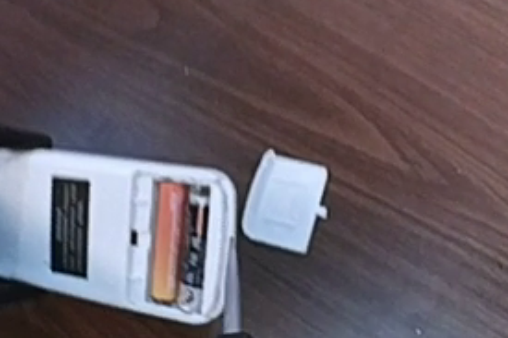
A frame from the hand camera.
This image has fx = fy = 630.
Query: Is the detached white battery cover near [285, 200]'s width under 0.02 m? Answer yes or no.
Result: no
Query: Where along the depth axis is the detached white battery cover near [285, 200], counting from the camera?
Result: 32.8 cm
